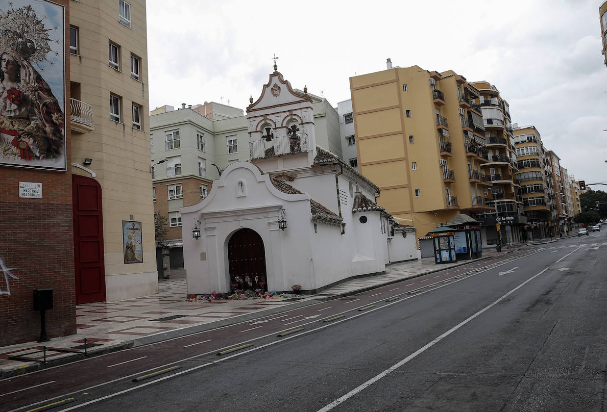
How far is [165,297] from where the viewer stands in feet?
76.9

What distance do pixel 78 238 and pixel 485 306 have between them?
1677cm

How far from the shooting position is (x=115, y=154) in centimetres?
2289

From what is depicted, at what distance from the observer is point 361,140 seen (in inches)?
2176

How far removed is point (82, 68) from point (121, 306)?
1120 cm

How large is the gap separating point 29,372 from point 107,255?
13275 mm

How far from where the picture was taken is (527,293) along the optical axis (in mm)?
14587

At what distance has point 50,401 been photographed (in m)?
6.77

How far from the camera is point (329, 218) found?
76.5 ft

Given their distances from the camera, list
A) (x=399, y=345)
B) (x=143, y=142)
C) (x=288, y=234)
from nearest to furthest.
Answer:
(x=399, y=345), (x=288, y=234), (x=143, y=142)

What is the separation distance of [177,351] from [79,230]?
12989 mm

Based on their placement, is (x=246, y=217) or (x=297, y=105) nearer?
(x=246, y=217)

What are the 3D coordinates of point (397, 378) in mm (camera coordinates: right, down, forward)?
(1283, 2357, 6536)

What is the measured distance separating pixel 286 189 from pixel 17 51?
13.1 m

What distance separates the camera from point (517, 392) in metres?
5.62

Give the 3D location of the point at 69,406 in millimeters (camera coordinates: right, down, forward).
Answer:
(-3199, 2747, 6386)

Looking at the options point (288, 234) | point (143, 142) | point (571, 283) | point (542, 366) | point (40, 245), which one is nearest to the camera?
point (542, 366)

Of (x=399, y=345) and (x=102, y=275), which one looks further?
(x=102, y=275)

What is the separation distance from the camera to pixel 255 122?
28805mm

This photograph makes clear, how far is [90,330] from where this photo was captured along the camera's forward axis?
44.8 feet

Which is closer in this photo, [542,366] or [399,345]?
[542,366]

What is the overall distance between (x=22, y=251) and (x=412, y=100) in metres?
48.3

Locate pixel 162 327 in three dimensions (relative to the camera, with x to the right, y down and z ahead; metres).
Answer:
(-4.10, 3.53, 13.64)
